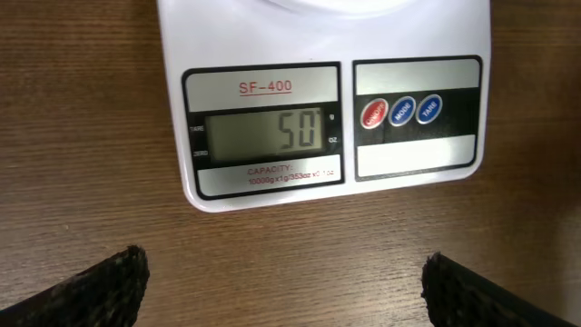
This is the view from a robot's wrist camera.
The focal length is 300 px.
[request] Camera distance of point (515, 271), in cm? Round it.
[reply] 18 centimetres
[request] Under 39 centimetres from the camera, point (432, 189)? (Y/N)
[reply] Y
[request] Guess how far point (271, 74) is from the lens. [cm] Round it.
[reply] 13 centimetres
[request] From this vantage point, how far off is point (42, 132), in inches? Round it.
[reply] 5 inches
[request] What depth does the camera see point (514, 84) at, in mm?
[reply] 175 millimetres
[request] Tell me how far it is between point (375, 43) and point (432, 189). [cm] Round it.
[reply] 9 centimetres
